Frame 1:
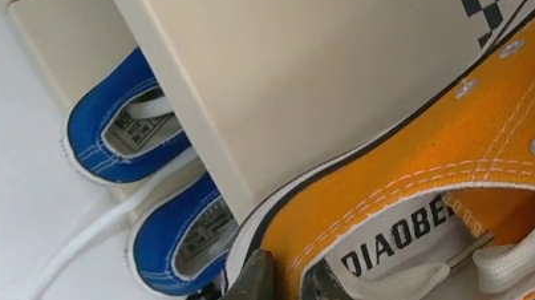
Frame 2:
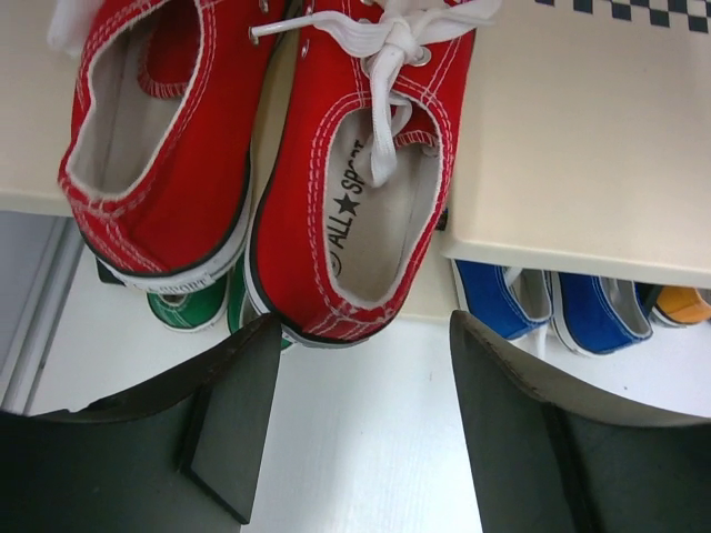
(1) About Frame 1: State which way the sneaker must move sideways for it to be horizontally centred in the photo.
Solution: Right
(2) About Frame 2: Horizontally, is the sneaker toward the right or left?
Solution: Right
